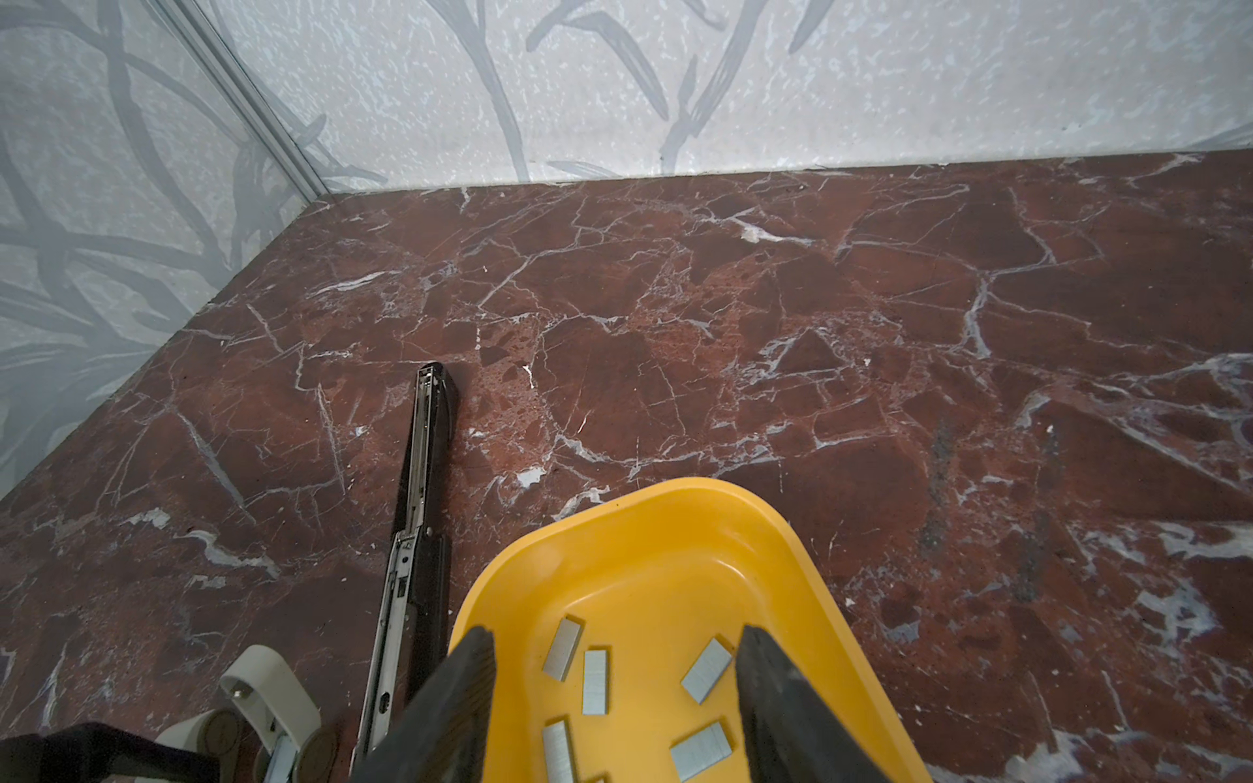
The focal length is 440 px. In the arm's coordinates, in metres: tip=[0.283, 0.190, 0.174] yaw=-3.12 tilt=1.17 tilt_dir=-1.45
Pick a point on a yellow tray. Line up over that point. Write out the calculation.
Yellow tray: at (645, 555)
Going straight down, the gripper lands at: (684, 721)
Gap right in the image ≈ -0.012 m
Gap up in the image ≈ 0.073 m
Image right, in the arm's axes = (cos(yaw), sin(yaw)) = (cos(-3.12), sin(-3.12)) = (-1.000, -0.022)
Image up, in the arm's axes = (-sin(yaw), cos(yaw)) = (0.022, -1.000)
Move = gap right × image right + gap up × image up = -0.012 × (-1.000, -0.022) + 0.073 × (0.022, -1.000) = (0.014, -0.073) m
New position = tip + move = (0.283, 0.190) + (0.014, -0.073) = (0.297, 0.117) m
Length of the move = √(0.014² + (-0.073)²) = 0.074 m
Lined up before the move (within 0.02 m)? 0.074 ≥ 0.02, so no
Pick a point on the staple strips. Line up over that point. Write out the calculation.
Staple strips: at (563, 648)
Going straight down, the gripper lands at: (684, 721)
Gap right in the image ≈ -0.062 m
Gap up in the image ≈ 0.033 m
Image right, in the arm's axes = (cos(yaw), sin(yaw)) = (cos(-3.12), sin(-3.12)) = (-1.000, -0.022)
Image up, in the arm's axes = (-sin(yaw), cos(yaw)) = (0.022, -1.000)
Move = gap right × image right + gap up × image up = -0.062 × (-1.000, -0.022) + 0.033 × (0.022, -1.000) = (0.063, -0.032) m
New position = tip + move = (0.283, 0.190) + (0.063, -0.032) = (0.346, 0.158) m
Length of the move = √(0.063² + (-0.032)²) = 0.071 m
Lined up before the move (within 0.02 m)? 0.071 ≥ 0.02, so no
